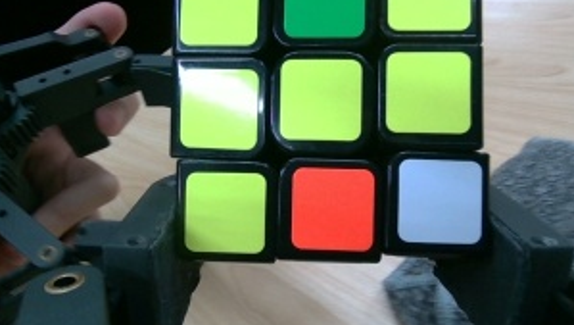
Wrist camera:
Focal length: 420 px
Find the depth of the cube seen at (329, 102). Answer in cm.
7.8 cm or so.
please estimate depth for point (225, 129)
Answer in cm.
7.9 cm, roughly.
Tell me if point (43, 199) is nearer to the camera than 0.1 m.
No.
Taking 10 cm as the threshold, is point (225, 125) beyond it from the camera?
No.
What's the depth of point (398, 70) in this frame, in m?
0.077 m, roughly.
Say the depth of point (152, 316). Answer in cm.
Depth: 6.9 cm.
